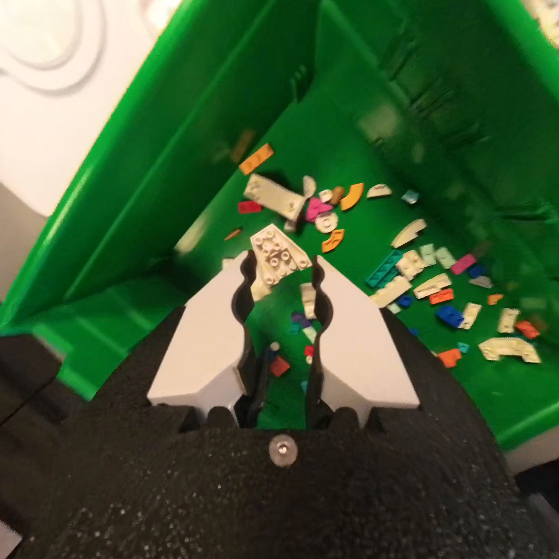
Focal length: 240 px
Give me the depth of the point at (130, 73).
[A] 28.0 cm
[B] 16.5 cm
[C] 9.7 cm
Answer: B
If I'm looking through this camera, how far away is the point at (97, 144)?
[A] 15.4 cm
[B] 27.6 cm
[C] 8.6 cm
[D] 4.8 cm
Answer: C
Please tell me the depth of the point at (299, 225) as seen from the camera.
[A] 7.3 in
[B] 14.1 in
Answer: A
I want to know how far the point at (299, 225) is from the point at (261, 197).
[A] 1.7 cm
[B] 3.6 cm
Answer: B
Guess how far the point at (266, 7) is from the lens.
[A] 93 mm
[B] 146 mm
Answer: A
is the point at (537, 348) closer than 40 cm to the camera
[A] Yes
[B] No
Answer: A
